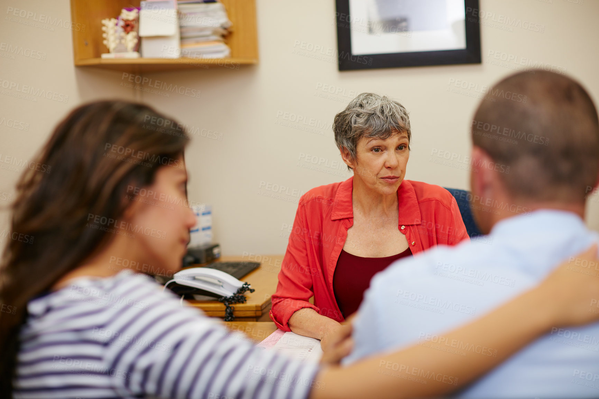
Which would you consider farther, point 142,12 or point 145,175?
point 142,12

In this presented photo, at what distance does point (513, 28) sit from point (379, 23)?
664 millimetres

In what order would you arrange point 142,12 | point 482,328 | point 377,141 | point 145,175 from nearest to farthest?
1. point 482,328
2. point 145,175
3. point 377,141
4. point 142,12

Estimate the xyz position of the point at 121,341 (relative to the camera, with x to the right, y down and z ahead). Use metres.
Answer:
(-0.23, 0.18, 0.59)

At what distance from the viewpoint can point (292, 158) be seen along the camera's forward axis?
8.42 ft

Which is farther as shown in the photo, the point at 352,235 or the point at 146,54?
the point at 146,54

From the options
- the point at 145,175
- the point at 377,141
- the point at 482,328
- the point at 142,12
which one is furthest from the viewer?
the point at 142,12

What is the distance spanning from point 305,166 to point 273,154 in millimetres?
196

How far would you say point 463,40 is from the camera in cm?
232

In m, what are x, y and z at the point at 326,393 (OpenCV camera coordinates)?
(0.04, 0.25, 0.60)

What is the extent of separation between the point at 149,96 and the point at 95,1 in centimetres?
58

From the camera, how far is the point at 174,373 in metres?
0.57

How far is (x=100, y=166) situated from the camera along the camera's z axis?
672 millimetres

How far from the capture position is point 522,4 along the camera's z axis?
229 centimetres

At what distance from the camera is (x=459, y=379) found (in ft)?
1.84

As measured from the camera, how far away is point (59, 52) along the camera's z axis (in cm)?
204

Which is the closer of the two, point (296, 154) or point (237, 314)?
point (237, 314)

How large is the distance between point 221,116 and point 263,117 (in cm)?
24

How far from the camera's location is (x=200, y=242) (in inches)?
97.0

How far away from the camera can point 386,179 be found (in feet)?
5.53

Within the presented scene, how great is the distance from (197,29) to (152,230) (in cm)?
190

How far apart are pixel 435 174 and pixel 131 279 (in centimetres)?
205

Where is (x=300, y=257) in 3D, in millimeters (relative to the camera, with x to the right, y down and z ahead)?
(3, 212, 1668)
